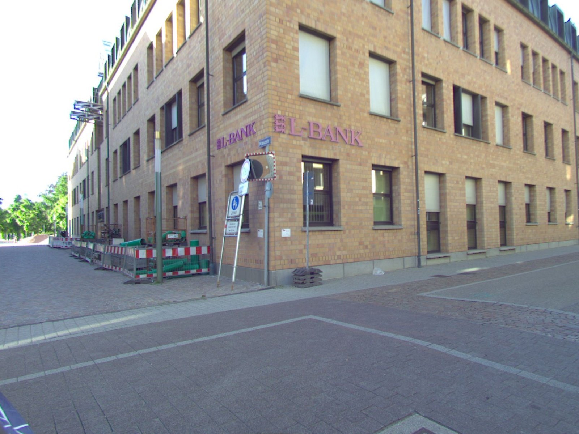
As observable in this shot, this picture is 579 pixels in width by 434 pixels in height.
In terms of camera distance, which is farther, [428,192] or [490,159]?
[490,159]

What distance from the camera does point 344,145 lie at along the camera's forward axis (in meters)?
11.3

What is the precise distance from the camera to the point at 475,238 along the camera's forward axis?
16.8m

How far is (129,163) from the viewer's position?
861 inches

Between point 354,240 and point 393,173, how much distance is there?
337cm

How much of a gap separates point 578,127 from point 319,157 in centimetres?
2421

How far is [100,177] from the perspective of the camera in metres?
31.6

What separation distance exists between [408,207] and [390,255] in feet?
6.43

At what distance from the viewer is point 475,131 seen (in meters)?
16.8

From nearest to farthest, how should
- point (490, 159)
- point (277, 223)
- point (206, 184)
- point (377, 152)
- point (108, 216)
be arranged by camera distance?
point (277, 223) → point (377, 152) → point (206, 184) → point (490, 159) → point (108, 216)

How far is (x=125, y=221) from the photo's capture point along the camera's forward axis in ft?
77.8

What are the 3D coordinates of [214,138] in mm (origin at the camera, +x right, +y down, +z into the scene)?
(-2544, -2595, 12201)

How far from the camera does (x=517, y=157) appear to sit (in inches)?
741

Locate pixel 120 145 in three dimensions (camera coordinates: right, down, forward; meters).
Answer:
(-11.46, -4.72, 24.10)

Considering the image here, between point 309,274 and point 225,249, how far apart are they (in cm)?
344

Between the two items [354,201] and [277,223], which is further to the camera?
[354,201]

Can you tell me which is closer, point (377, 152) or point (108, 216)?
point (377, 152)

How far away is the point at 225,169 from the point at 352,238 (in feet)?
15.1

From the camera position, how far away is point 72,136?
1888 inches

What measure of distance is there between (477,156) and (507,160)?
2924mm

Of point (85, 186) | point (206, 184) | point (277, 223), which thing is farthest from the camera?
point (85, 186)

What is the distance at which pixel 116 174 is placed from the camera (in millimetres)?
26208

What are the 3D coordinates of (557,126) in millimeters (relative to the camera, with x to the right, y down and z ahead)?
(16465, -5431, 22728)
